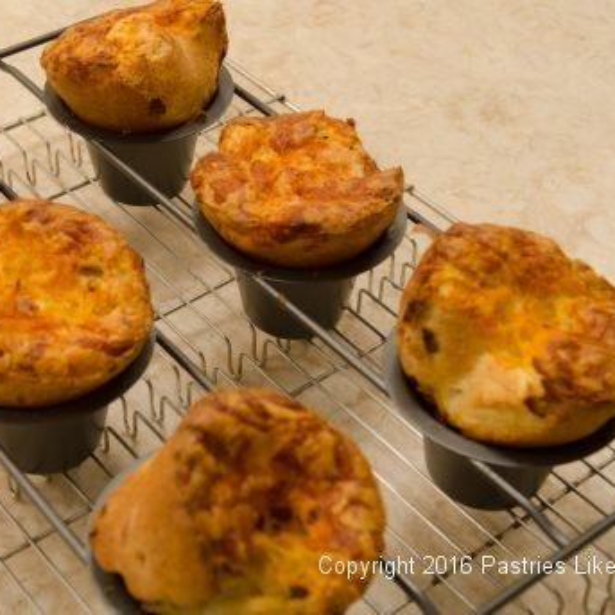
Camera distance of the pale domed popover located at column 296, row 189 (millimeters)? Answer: 800 mm
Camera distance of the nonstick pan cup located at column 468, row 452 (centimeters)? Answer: 70.2 cm
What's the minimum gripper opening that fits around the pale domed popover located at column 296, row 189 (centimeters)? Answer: 8.6 cm
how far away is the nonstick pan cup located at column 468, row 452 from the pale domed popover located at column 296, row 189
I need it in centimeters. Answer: 15.3 cm
